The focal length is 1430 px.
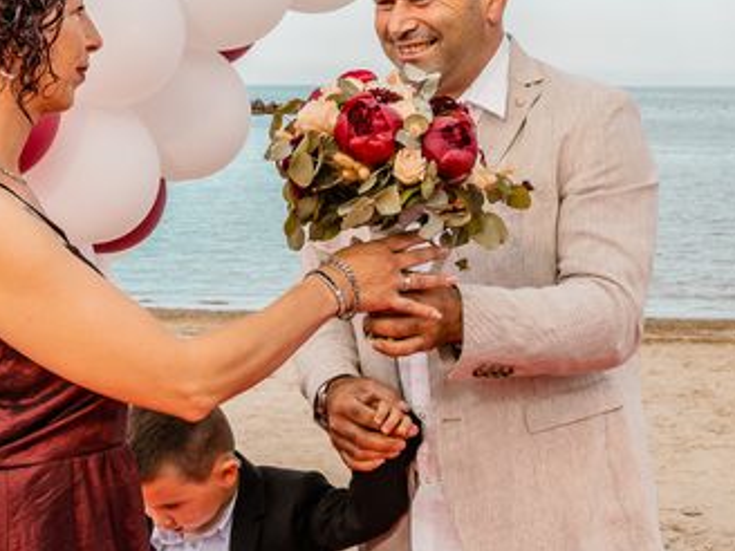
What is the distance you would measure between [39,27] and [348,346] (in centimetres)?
129

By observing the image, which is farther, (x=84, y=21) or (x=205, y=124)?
(x=205, y=124)

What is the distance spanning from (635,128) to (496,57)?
36 centimetres

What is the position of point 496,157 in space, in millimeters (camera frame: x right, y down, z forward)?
(273, -249, 3026)

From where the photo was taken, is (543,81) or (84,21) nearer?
(84,21)

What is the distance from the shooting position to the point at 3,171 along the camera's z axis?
2.41m

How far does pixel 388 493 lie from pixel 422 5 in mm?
1068

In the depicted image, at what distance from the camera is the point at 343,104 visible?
2.69 m

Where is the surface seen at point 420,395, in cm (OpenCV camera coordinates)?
(12, 27, 325)

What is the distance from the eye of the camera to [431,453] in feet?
10.5

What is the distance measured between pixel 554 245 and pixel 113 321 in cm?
109

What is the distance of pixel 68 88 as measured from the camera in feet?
8.12

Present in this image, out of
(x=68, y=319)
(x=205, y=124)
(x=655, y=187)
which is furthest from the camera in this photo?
(x=205, y=124)

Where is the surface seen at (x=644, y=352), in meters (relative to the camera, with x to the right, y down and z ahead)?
(2.61, 0.73, 13.41)

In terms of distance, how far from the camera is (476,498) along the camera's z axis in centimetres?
304

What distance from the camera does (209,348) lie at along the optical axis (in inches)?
90.8

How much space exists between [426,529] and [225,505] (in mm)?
658

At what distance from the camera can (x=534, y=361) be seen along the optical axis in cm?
276

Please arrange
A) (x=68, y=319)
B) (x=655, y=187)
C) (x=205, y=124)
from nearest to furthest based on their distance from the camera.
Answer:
(x=68, y=319) < (x=655, y=187) < (x=205, y=124)

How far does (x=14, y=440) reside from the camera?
94.4 inches

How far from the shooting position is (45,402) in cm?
239

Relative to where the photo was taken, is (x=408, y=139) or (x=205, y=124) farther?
(x=205, y=124)

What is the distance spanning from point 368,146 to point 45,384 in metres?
0.69
